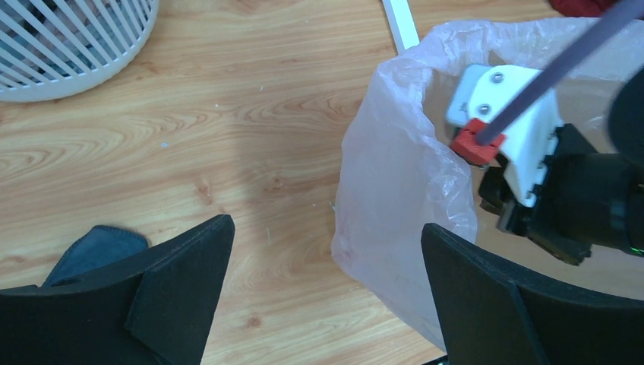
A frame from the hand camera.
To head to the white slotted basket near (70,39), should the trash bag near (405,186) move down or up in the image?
up
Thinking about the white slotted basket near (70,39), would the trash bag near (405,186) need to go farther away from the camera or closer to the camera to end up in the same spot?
farther
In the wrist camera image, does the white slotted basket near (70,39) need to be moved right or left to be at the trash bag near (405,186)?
right
